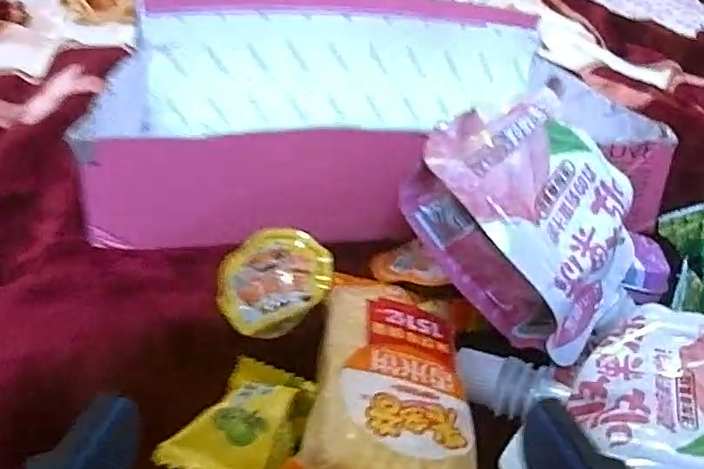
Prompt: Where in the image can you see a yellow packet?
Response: [244, 426]

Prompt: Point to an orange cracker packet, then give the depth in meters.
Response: [392, 418], 0.12 m

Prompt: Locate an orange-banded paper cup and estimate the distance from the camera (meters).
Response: There isn't an orange-banded paper cup in this view.

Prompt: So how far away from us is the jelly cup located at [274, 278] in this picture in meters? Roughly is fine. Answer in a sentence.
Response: Along the camera's viewing axis, the jelly cup located at [274, 278] is 0.17 m out.

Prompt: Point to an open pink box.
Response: [244, 183]

